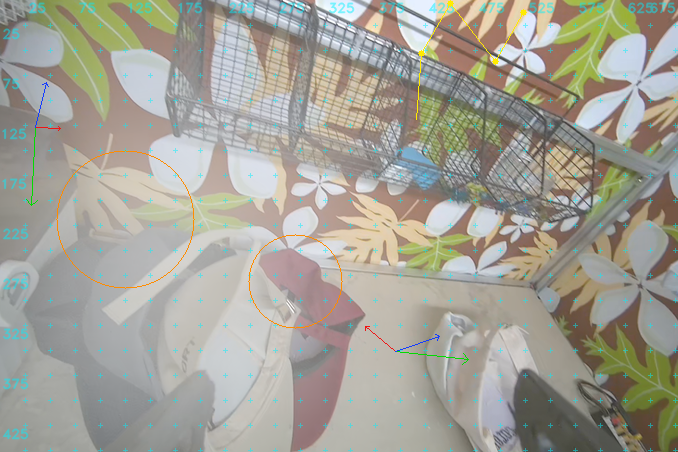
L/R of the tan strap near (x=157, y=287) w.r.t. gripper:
left
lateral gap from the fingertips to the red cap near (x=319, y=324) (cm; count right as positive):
-6.9
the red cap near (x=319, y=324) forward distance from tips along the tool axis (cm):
27.3
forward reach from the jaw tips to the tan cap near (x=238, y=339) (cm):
21.7
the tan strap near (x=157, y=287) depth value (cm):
27.3
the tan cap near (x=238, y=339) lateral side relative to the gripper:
left
